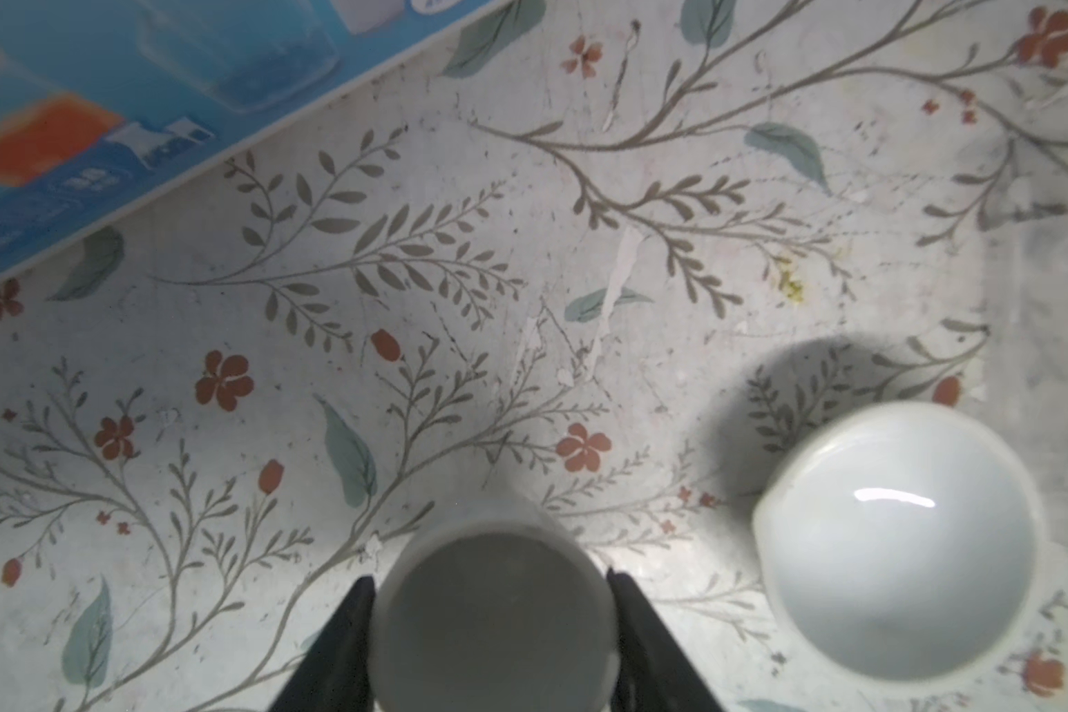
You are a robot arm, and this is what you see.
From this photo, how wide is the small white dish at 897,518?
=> 6.6cm.
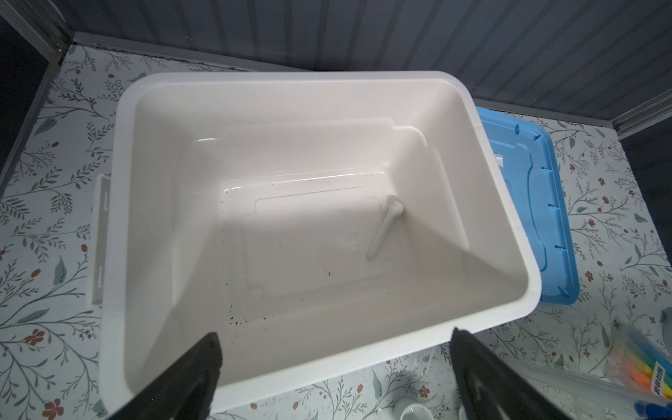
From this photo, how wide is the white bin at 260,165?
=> 32.9cm.
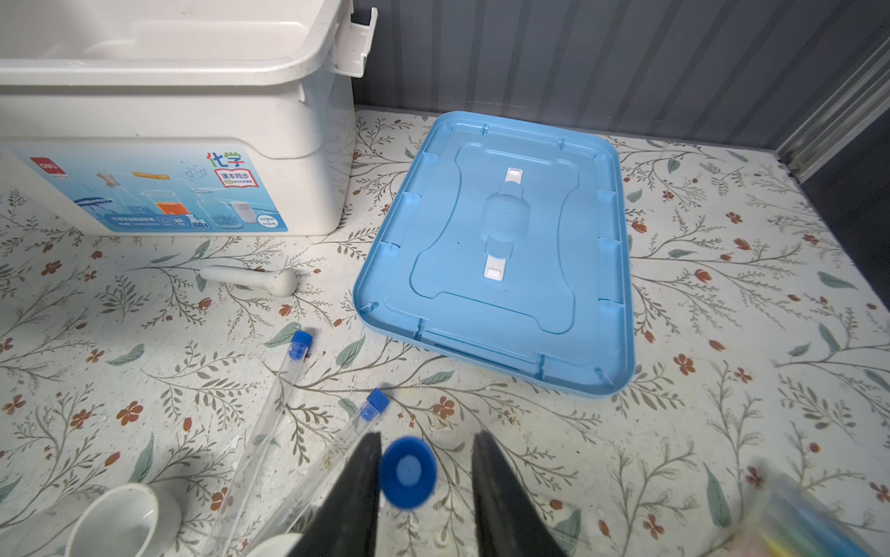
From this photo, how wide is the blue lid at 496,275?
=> 25.4cm.
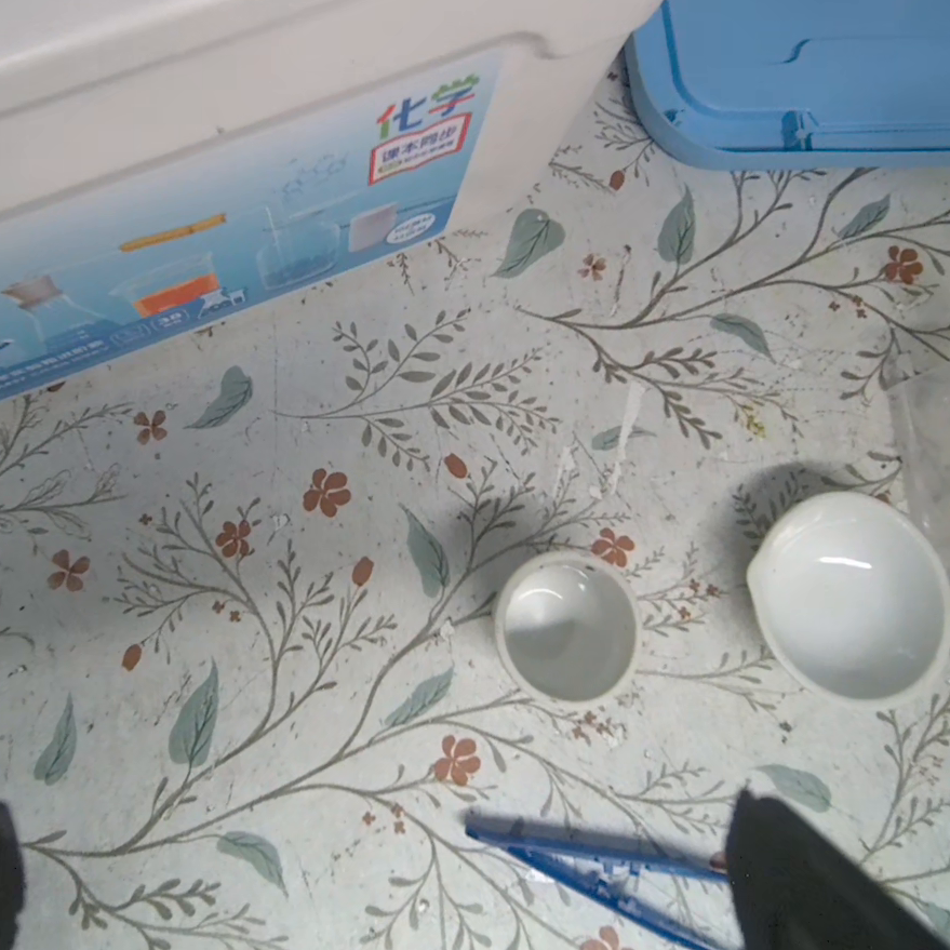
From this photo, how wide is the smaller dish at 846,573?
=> 6.4cm.
